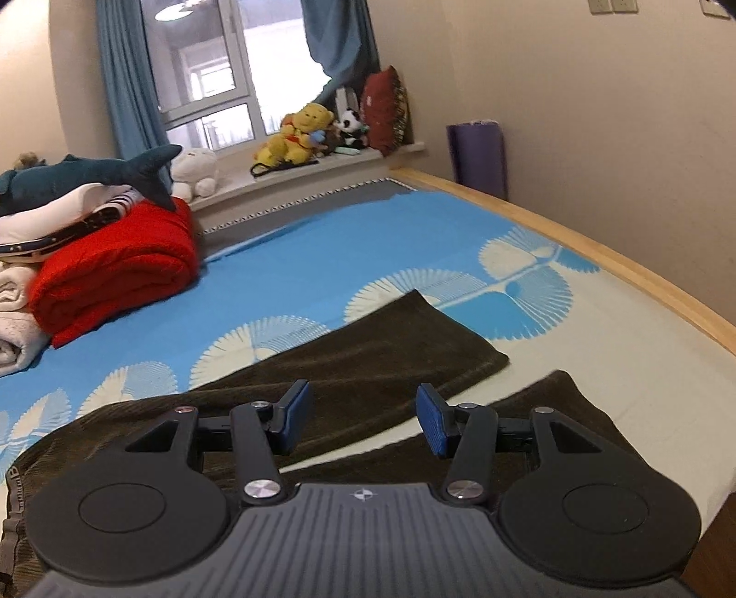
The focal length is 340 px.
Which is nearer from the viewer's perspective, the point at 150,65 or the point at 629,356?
the point at 629,356

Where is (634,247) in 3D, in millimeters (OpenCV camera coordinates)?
(799, -179, 798)

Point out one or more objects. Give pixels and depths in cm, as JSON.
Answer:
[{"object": "red blanket", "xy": [115, 270], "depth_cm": 74.7}, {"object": "plush shark", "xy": [92, 177], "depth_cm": 77.9}]

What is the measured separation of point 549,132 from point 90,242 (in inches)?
58.07

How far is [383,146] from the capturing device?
1371 millimetres

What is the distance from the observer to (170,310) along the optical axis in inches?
31.78

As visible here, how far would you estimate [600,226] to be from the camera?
2.982 feet

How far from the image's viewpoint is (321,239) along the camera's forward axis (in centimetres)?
97.7

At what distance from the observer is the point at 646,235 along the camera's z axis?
2.413ft

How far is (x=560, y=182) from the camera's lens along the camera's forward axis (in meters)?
1.009

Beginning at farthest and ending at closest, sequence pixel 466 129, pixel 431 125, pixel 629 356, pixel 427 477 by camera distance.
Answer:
pixel 431 125, pixel 466 129, pixel 629 356, pixel 427 477

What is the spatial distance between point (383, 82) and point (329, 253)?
2.836ft

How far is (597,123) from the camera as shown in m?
0.750

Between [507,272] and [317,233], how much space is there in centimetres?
58.7

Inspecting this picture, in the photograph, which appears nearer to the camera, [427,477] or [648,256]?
[427,477]

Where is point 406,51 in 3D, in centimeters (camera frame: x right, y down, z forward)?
(16.6, -109.2, 117.6)

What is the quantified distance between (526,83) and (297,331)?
111.8 centimetres

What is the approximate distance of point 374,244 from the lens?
88.1 cm
